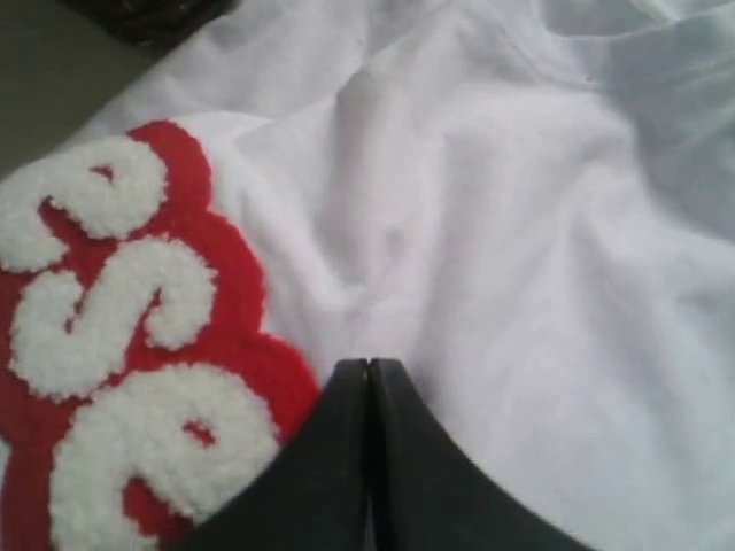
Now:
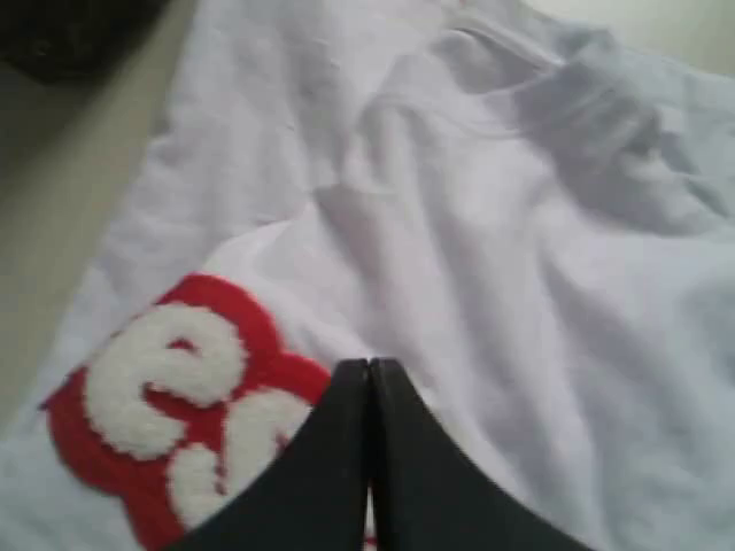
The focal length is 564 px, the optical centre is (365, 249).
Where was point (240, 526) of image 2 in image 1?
on the gripper
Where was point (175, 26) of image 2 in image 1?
out of view
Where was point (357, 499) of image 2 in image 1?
on the gripper
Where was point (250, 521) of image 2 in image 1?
on the gripper
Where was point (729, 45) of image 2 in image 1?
out of view
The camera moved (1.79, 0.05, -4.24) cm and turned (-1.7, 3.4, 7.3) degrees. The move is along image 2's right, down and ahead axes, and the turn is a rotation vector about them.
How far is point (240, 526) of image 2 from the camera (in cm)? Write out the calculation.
In image 1: it moves with the camera, so can't triangulate
Depth by eye ≈ 6.2 cm
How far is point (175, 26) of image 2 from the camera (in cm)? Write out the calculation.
In image 1: out of view, so can't triangulate
Depth by eye ≈ 27.2 cm
